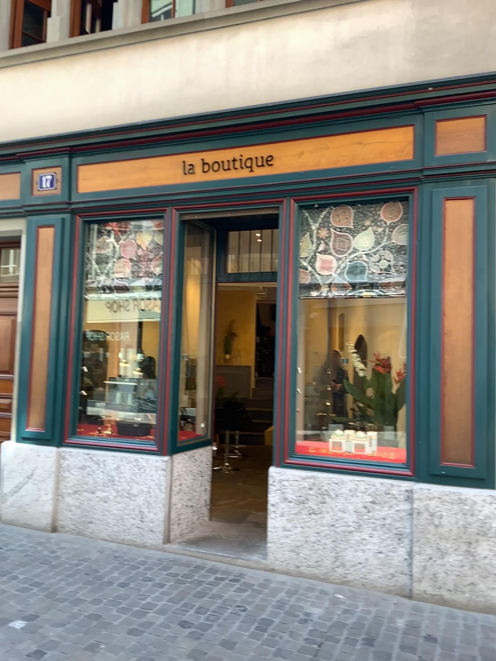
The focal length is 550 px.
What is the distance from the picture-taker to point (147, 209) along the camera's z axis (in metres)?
4.81

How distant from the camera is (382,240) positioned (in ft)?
13.7

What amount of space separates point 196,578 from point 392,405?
2.27m

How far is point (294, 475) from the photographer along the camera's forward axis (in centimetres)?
413

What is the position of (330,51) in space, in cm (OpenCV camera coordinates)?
(63, -215, 428)

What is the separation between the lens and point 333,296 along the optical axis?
4.36 metres

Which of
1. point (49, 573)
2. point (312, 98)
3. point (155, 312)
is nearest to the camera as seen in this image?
point (49, 573)

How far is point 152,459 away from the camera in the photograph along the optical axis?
4.61m

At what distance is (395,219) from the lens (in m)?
4.14

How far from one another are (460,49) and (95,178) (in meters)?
3.10

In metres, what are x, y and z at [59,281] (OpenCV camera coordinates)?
(-1.71, -0.43, 4.98)

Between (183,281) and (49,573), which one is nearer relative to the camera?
(49,573)

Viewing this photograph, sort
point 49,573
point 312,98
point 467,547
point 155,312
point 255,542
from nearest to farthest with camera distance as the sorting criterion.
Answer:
point 467,547, point 49,573, point 312,98, point 255,542, point 155,312

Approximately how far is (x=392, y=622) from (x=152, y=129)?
408 cm

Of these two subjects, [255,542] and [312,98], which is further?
[255,542]

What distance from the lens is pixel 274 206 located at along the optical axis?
4.41 m

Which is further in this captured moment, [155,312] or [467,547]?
[155,312]

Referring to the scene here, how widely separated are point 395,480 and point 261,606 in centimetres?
124

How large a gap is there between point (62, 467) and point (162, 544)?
114 centimetres

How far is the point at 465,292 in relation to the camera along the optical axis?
3771 mm

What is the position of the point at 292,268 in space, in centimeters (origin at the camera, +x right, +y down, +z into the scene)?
(33, -47, 429)

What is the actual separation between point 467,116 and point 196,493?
3626mm

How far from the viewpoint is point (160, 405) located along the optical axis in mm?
4688
